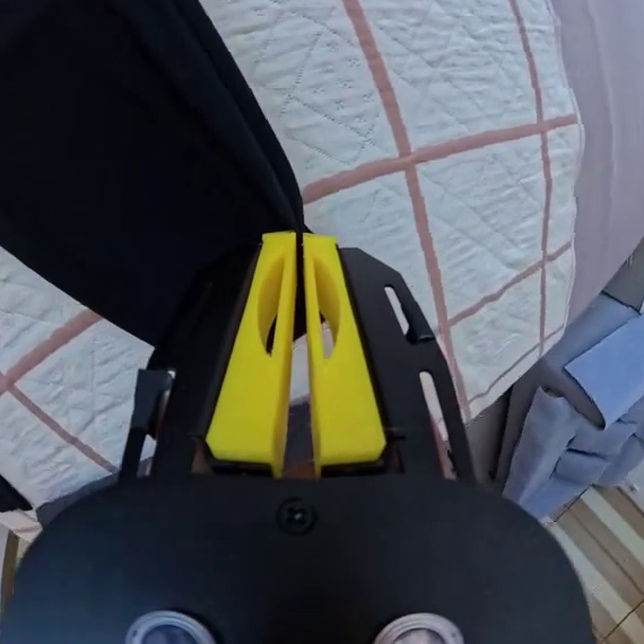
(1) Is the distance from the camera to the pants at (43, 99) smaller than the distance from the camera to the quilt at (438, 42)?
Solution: Yes.
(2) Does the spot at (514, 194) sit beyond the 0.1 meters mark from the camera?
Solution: Yes.
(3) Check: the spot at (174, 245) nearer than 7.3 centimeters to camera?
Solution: No.
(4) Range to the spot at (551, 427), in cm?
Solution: Approximately 110.2 centimeters.
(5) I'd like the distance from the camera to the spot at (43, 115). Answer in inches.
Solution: Approximately 4.2 inches.
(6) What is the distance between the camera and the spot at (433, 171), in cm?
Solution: Approximately 21.4 centimeters.
